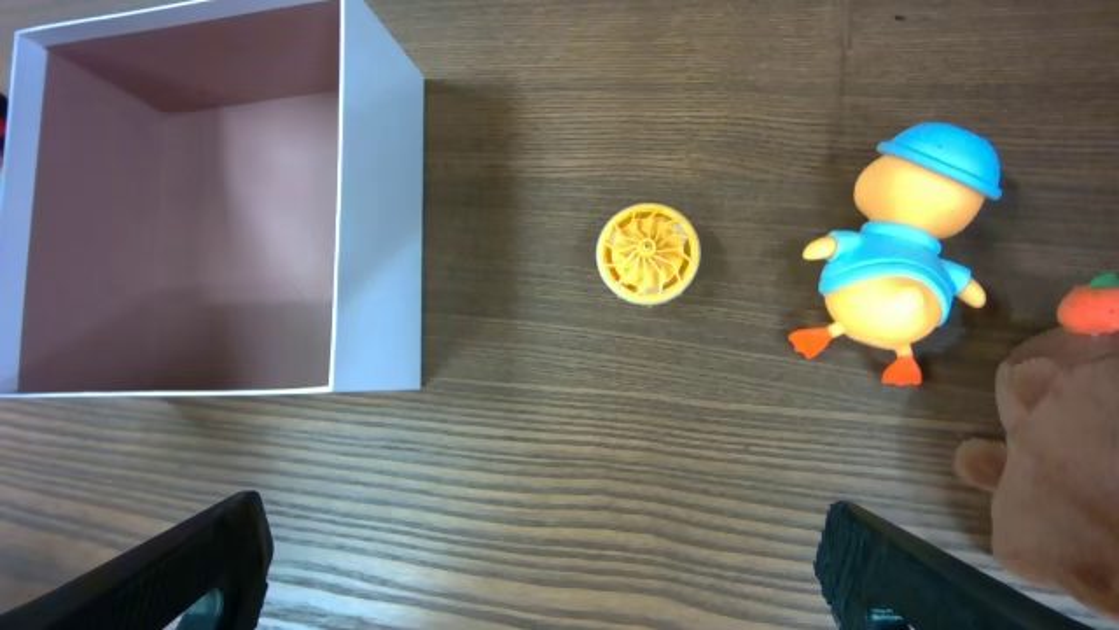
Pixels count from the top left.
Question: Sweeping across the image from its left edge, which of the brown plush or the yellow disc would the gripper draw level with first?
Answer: The yellow disc.

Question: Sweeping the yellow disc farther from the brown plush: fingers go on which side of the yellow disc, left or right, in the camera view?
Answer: Right.

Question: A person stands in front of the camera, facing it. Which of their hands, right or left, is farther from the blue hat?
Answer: Right.

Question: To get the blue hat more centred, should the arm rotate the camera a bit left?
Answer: No.

